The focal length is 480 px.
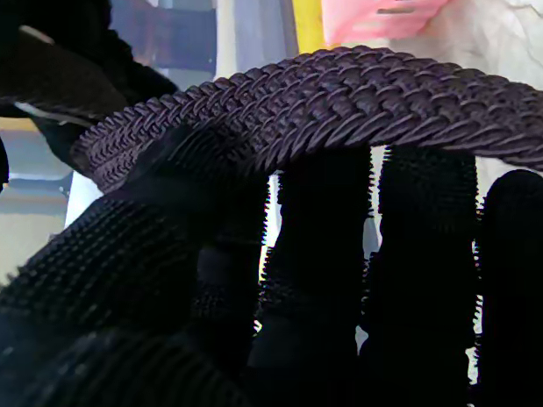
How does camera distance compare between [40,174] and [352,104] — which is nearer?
[352,104]

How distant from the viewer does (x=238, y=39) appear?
0.640 metres

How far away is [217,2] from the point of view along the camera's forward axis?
66.7 cm

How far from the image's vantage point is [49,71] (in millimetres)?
158

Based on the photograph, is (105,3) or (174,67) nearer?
(105,3)

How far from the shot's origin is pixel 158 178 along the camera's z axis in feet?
0.283

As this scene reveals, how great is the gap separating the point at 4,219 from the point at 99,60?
1.054 ft

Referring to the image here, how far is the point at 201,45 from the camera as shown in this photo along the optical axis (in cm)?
62.5

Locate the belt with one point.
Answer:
(405, 100)

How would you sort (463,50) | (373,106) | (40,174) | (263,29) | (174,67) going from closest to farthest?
(373,106), (463,50), (40,174), (174,67), (263,29)

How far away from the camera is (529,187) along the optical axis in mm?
112

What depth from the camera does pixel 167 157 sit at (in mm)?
92

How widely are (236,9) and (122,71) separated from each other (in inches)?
18.96

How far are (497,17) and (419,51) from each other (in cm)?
11.7

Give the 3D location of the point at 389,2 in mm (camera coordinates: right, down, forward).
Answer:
(83, -142, 328)

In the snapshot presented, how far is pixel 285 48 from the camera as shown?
2.111 feet

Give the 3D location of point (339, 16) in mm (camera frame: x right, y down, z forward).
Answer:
(57, -157, 392)

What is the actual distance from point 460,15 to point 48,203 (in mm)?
415
